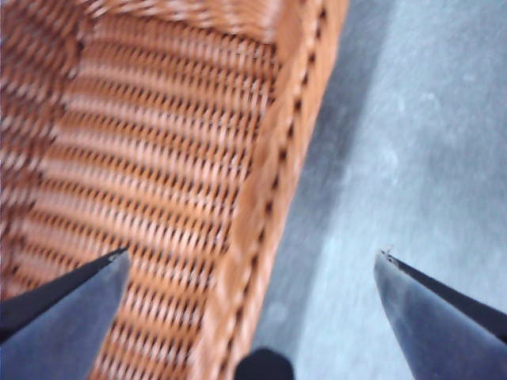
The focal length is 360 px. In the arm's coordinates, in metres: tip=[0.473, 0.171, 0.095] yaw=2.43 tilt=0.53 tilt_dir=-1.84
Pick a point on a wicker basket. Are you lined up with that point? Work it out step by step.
Wicker basket: pixel (159, 116)
Spot straight below the gripper: (260, 257)
Error right in the picture ≈ -0.071 m
Error up in the picture ≈ 0.073 m
Picture right, in the arm's axes = (cos(yaw), sin(yaw)) = (cos(2.43), sin(2.43)) = (-0.757, 0.653)
Picture up, in the arm's axes = (-sin(yaw), cos(yaw)) = (-0.653, -0.757)
Move = error right × picture right + error up × picture up = -0.071 × (-0.757, 0.653) + 0.073 × (-0.653, -0.757) = (0.006, -0.102) m
New position = tip + move = (0.473, 0.171) + (0.006, -0.102) = (0.479, 0.069) m
Distance to move = √(0.006² + (-0.102)²) = 0.102 m
Lined up (within 0.02 m)? 0.102 ≥ 0.02, so no
